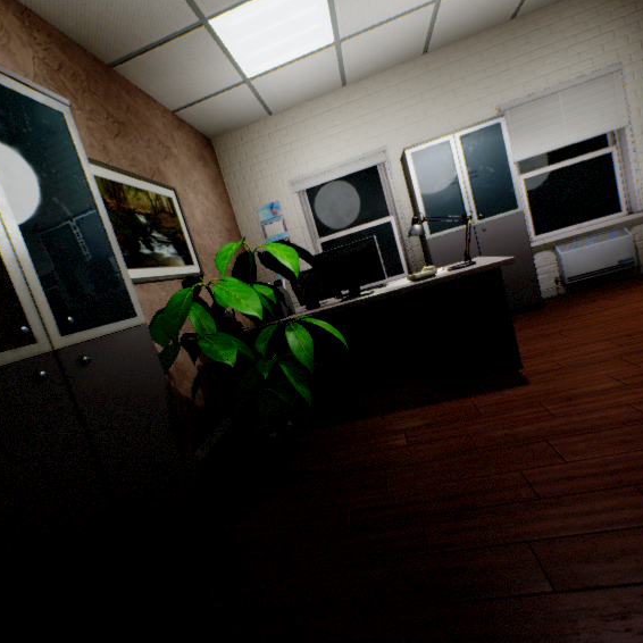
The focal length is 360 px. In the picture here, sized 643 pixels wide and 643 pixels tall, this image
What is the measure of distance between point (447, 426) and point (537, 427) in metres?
0.49

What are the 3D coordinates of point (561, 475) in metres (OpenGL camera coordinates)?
(1.06, -0.68, -1.62)

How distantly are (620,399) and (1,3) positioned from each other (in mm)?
4235

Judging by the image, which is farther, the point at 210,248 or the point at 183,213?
the point at 210,248

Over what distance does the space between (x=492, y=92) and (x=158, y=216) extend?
13.6ft

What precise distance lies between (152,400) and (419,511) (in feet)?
4.34

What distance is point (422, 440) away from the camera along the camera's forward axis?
2227 millimetres

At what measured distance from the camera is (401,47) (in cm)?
414

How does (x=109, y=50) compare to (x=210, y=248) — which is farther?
(x=210, y=248)

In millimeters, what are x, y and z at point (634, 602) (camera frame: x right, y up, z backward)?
(893, -805, -1054)

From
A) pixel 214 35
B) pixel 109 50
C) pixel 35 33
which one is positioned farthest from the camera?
pixel 214 35

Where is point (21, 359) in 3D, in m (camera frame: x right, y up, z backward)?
(-0.96, -0.12, -1.13)

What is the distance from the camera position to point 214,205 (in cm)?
448

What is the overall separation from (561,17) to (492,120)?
156cm

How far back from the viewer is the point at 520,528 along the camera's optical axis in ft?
4.60

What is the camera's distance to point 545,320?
3.84 m

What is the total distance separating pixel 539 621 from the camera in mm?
1070

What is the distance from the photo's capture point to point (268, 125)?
4861 millimetres

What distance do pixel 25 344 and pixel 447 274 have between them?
2.44 metres

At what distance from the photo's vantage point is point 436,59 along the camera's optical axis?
448 centimetres

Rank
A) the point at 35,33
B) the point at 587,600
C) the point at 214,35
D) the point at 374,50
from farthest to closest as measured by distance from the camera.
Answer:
the point at 374,50, the point at 214,35, the point at 35,33, the point at 587,600

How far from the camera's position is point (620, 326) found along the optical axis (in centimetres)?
311

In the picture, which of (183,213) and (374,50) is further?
(374,50)
